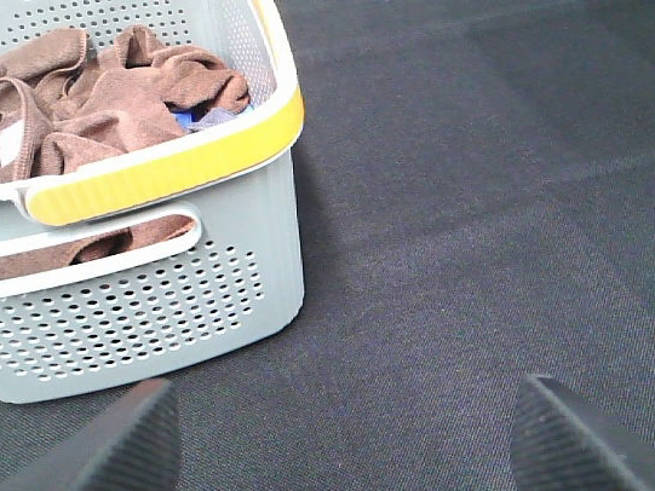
Stitching this image onto the left end of a panorama, would the towel seen at (x=86, y=127) sit nearer the stitch line than the far edge?
=> No
If this photo were printed across a two-page spread, which page would the basket seen at (x=156, y=308) be on, right or left?
=> Left
